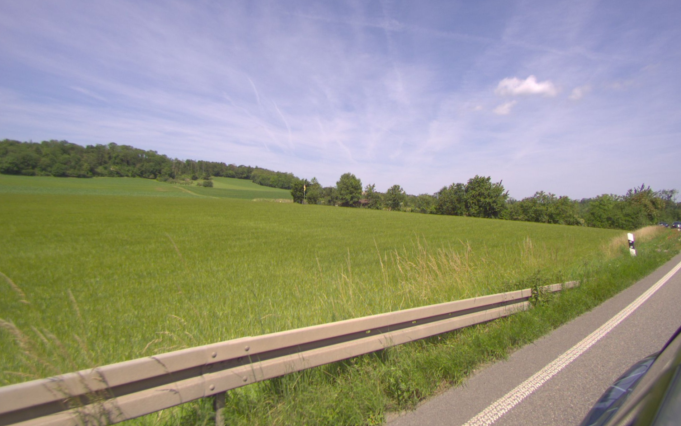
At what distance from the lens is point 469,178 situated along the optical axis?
78.9 metres

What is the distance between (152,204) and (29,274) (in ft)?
159

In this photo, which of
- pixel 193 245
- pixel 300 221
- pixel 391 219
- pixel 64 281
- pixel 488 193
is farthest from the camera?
pixel 488 193

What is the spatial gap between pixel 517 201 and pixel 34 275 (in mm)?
78714

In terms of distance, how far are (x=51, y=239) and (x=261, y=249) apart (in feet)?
36.3

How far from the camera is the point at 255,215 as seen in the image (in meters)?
39.9

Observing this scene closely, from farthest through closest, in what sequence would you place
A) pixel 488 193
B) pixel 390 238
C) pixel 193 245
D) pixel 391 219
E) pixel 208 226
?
1. pixel 488 193
2. pixel 391 219
3. pixel 208 226
4. pixel 390 238
5. pixel 193 245

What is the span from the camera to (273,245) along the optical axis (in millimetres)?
19187

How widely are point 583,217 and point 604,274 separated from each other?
78.0 metres

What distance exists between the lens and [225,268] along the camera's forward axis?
1328cm

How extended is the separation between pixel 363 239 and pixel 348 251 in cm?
552

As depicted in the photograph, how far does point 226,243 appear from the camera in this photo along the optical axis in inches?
768

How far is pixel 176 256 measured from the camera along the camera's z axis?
49.8ft

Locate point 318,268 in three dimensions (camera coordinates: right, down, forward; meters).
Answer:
(-0.83, 2.08, 13.86)

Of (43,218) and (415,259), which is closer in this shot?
(415,259)

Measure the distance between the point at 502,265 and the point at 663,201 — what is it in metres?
80.8

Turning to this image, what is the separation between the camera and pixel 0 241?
17294mm

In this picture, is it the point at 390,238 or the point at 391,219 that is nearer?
the point at 390,238

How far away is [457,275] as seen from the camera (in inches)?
559

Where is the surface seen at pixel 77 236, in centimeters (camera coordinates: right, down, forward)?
(-1470, 125, 1975)

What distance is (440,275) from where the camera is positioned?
13.9 m

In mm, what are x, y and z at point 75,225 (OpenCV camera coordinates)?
(-18241, 867, 24308)

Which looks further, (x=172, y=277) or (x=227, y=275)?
(x=227, y=275)
